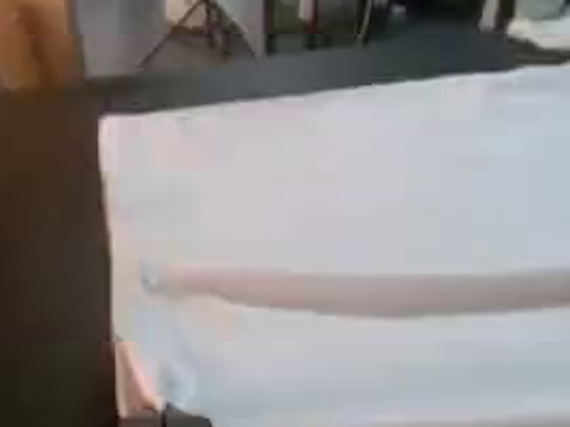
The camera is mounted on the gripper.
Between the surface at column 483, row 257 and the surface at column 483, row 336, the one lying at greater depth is the surface at column 483, row 257.
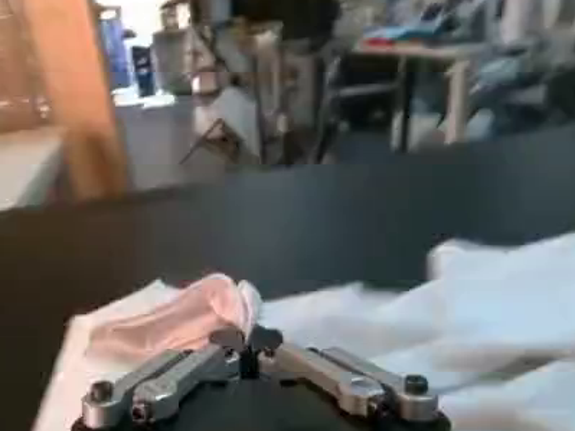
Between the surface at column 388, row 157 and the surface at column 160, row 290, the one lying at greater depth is the surface at column 388, row 157.
